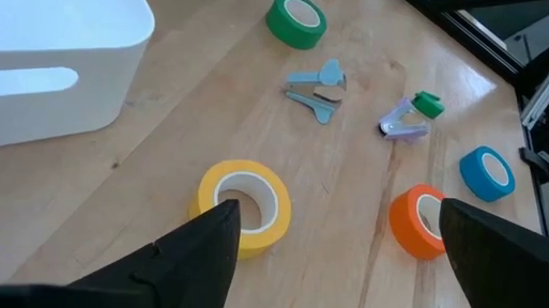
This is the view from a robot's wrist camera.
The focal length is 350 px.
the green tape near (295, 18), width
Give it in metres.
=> 0.058
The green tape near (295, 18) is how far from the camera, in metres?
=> 0.358
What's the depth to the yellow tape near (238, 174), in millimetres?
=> 225
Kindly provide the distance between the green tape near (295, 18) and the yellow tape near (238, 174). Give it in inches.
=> 8.1
